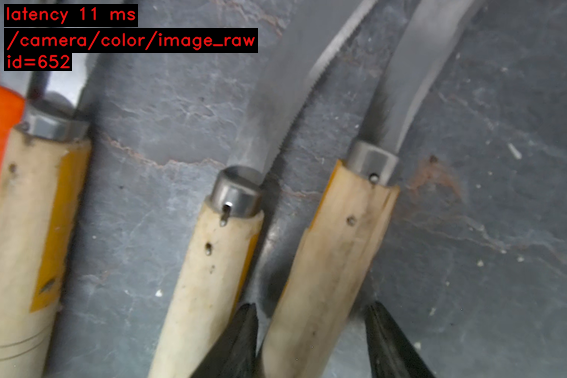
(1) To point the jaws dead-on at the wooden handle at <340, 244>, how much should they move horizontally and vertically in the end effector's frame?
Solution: Slide 0.008 m right and 0.037 m up.
